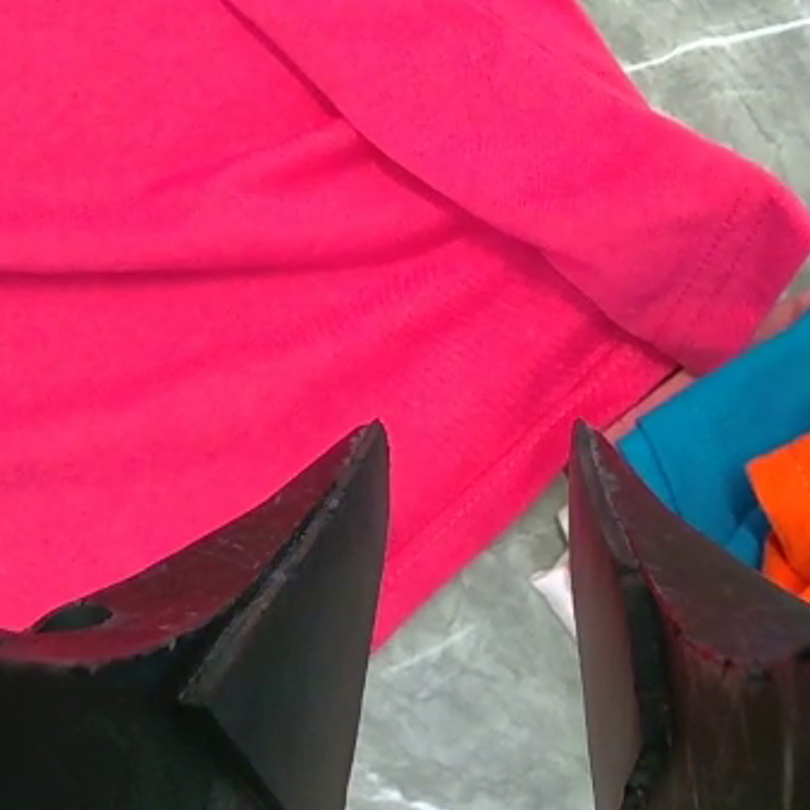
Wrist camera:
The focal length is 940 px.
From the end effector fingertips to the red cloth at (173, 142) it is 128 millimetres.
